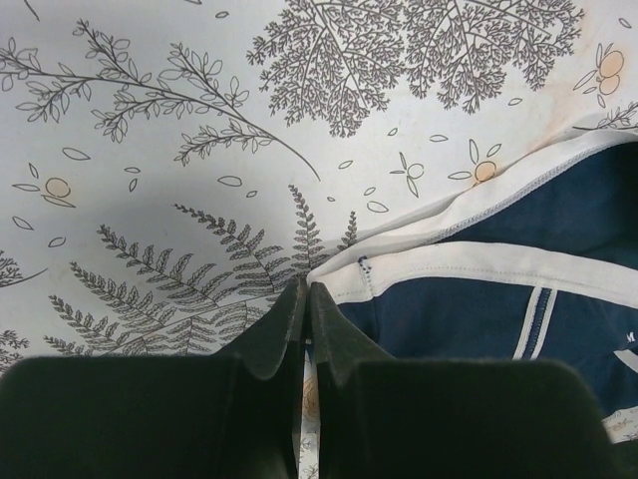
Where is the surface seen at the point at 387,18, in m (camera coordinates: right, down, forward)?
(0.025, -0.074, 0.128)

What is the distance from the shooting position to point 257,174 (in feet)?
0.473

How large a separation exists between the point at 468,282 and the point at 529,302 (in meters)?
0.030

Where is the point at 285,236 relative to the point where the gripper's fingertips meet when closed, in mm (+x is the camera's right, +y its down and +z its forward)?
(-9, -21, 9)

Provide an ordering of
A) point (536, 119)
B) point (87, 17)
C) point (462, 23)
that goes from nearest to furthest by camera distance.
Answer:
point (87, 17) < point (462, 23) < point (536, 119)

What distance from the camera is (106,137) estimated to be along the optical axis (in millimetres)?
129

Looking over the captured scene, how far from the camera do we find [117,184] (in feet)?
0.447

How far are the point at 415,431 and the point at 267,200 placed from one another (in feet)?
0.414

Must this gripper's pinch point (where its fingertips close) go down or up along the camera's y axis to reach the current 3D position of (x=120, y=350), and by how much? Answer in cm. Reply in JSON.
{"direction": "down", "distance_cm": 2.9}

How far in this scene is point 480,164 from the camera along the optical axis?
160mm

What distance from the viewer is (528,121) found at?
15.5 cm

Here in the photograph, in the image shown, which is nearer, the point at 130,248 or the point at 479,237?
the point at 130,248

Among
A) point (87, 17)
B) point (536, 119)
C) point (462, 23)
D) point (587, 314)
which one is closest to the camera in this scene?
point (87, 17)

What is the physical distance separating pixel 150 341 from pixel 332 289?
0.083 meters

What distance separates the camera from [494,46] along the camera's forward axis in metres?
0.139

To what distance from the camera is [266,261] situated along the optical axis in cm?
16.2

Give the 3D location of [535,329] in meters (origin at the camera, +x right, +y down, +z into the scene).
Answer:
(0.102, 0.039, 0.176)

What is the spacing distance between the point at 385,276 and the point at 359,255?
1.4cm

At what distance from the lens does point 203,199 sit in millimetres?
145

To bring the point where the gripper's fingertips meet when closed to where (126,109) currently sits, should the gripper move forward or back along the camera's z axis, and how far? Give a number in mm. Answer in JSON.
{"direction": "back", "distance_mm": 23}

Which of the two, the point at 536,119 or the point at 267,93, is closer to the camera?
the point at 267,93

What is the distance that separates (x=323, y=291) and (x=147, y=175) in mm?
74

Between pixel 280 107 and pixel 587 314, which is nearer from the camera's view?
pixel 280 107

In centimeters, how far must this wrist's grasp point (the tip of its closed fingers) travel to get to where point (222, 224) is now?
4.1

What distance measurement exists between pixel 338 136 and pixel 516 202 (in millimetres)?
87

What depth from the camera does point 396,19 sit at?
0.423 ft

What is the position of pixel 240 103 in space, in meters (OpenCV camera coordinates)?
(-0.024, -0.047, 0.132)
